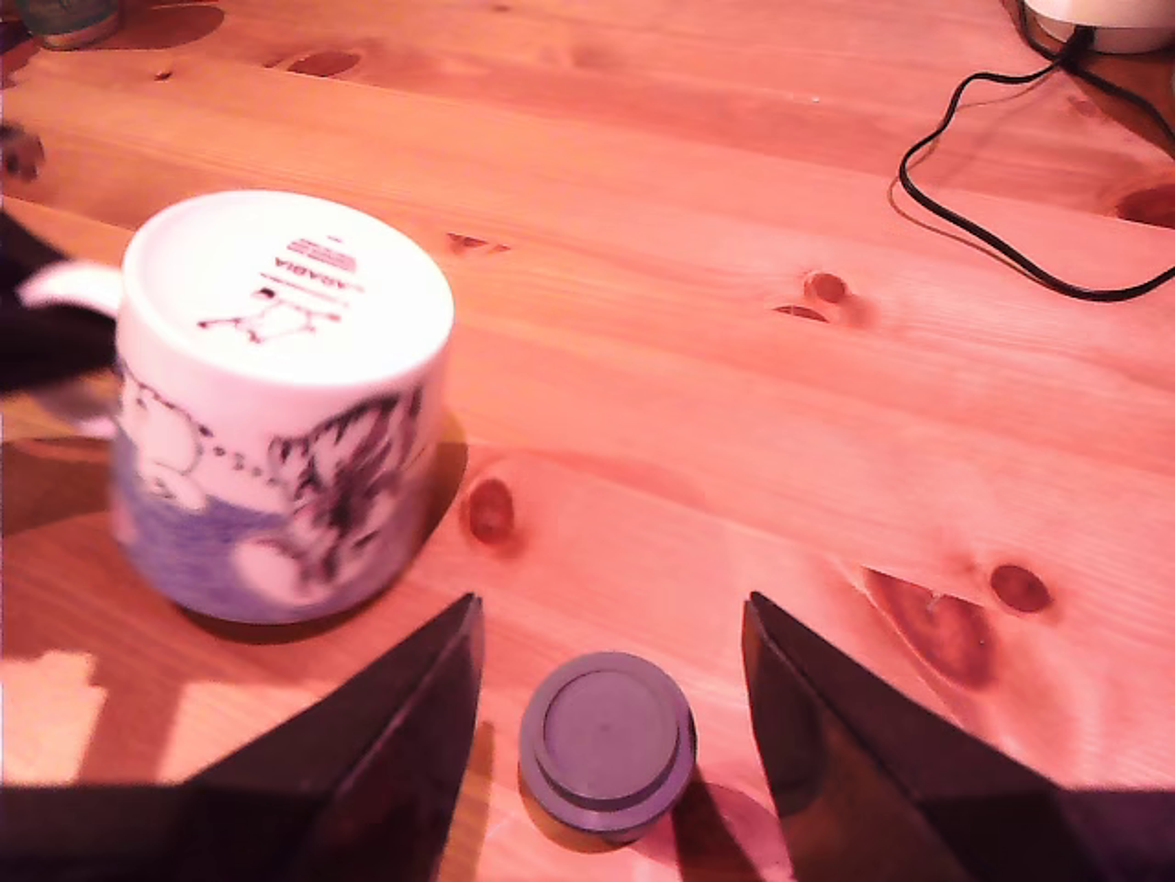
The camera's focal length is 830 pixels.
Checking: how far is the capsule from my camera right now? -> About 0.172 m
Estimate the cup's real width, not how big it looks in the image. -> About 0.092 m
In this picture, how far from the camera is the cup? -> About 0.179 m
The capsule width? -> About 0.037 m
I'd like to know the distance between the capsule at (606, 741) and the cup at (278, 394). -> About 0.101 m
